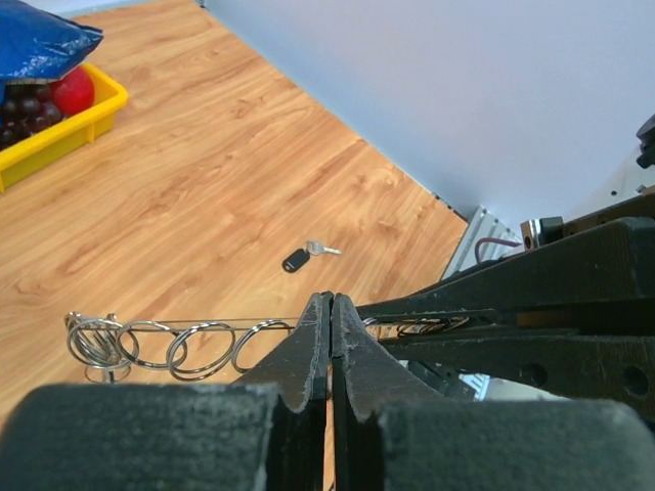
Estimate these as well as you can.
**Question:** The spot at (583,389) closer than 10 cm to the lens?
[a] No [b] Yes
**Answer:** [a] No

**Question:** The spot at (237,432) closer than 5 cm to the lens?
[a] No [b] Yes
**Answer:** [b] Yes

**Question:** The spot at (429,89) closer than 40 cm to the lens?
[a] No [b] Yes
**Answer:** [a] No

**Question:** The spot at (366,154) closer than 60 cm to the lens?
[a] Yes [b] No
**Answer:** [b] No

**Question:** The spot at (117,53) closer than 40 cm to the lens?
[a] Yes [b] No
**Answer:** [b] No

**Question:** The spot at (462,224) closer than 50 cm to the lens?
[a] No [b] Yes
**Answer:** [a] No

